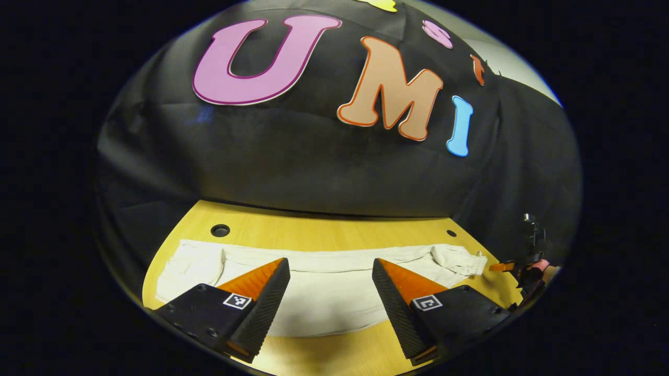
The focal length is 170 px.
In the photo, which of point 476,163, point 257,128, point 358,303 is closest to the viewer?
point 358,303

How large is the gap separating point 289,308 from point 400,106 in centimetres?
56.3

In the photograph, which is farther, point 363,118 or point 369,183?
point 369,183

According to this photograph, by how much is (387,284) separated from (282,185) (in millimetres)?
371

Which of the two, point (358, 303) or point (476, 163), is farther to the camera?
point (476, 163)

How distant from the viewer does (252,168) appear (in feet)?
1.22

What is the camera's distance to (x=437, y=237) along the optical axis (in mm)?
514

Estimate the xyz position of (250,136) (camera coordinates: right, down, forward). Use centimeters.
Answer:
(-19.0, -14.0, 32.4)

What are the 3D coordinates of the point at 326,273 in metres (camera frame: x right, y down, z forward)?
(-0.018, 0.191, 0.300)

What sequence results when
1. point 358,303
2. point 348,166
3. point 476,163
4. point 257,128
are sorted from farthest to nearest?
point 476,163
point 348,166
point 257,128
point 358,303

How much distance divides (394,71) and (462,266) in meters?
0.63

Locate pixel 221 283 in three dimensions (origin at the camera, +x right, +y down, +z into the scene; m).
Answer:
(-0.211, 0.195, 0.210)

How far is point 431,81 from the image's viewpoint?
1.078 feet

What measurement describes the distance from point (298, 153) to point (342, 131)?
122 mm

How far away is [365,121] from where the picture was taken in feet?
1.22

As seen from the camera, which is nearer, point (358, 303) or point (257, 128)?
point (358, 303)

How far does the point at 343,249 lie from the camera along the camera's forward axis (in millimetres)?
404

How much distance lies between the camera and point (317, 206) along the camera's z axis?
0.48 m

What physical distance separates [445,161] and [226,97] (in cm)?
69.2

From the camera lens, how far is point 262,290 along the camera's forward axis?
0.09 meters

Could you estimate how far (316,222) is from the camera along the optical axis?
1.598ft

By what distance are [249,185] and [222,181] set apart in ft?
0.25

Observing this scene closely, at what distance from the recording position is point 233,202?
440mm
